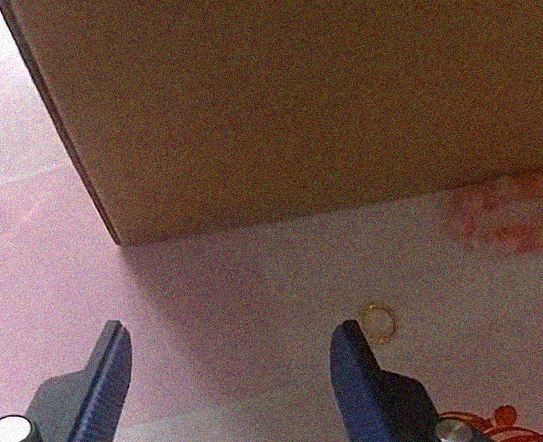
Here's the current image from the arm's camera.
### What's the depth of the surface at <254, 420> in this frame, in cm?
13.8 cm

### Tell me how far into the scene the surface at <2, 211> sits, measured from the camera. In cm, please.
16.0 cm

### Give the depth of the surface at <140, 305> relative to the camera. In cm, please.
15.1 cm

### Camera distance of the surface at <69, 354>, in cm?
14.1 cm

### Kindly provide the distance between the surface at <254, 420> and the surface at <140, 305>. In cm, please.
4.9 cm

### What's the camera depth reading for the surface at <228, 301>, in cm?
15.3 cm

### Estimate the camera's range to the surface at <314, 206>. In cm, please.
16.1 cm

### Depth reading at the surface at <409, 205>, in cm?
17.2 cm

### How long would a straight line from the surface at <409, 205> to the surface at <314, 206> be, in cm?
3.6 cm

